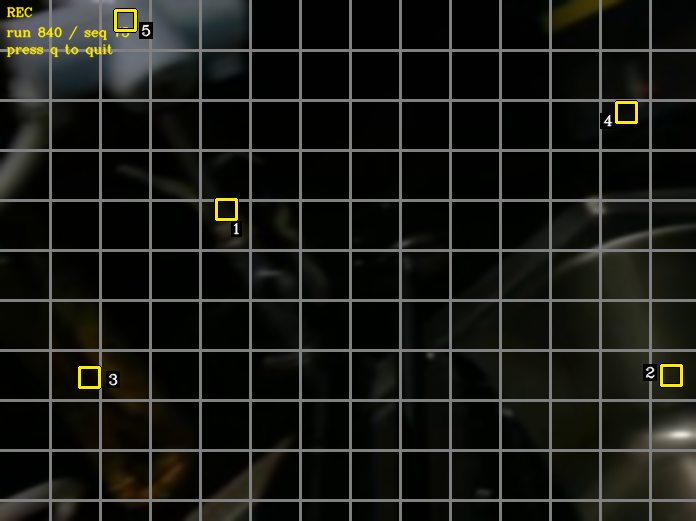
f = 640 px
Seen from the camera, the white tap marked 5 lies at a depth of 0.216 metres.
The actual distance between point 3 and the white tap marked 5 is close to 0.201 metres.
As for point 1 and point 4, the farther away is point 4.
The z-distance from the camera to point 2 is 0.465 metres.
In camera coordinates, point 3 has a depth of 0.342 metres.
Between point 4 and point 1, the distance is 0.374 metres.
